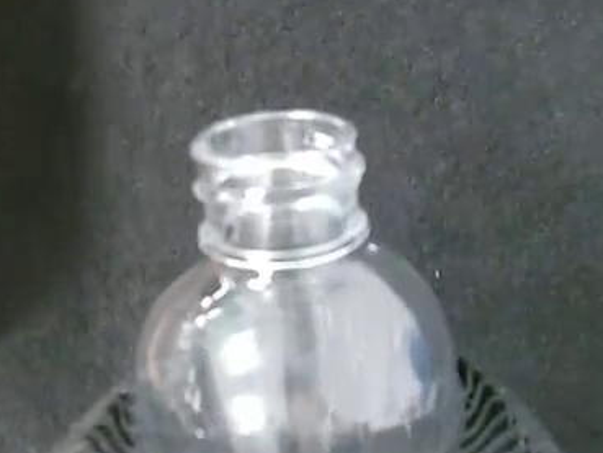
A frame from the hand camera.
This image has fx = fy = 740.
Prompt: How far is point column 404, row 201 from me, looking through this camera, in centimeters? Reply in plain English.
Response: As far as I can tell, point column 404, row 201 is 18.0 cm from the camera.

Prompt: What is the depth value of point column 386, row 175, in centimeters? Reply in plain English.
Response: As far as I can tell, point column 386, row 175 is 18.2 cm from the camera.

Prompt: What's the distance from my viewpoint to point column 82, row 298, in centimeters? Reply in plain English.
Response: The z-distance from the camera to point column 82, row 298 is 17.9 cm.

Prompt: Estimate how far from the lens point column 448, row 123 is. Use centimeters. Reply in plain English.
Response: The distance from the camera to point column 448, row 123 comes out to 18.5 cm.

